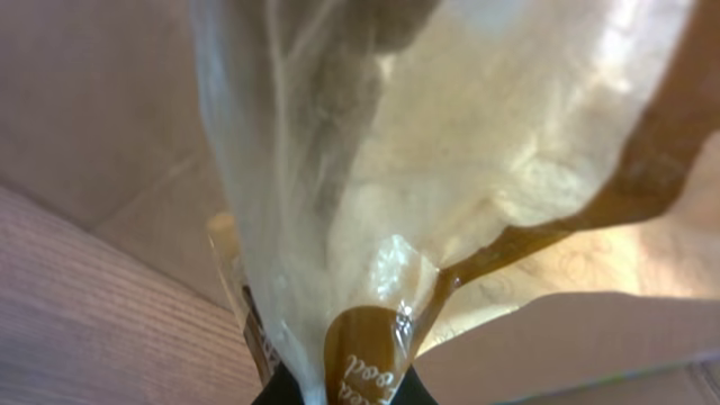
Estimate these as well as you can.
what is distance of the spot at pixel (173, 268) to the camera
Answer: ~32.9 cm
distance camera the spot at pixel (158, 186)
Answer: ~30.1 cm
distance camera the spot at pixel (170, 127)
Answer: ~26.6 cm
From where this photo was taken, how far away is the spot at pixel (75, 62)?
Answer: ~23.4 cm
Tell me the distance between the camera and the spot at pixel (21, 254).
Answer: ~26.1 cm
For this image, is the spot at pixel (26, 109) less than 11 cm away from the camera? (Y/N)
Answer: N
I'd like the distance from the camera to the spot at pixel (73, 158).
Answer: ~28.2 cm
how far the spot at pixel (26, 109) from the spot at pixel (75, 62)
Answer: ~6.1 cm
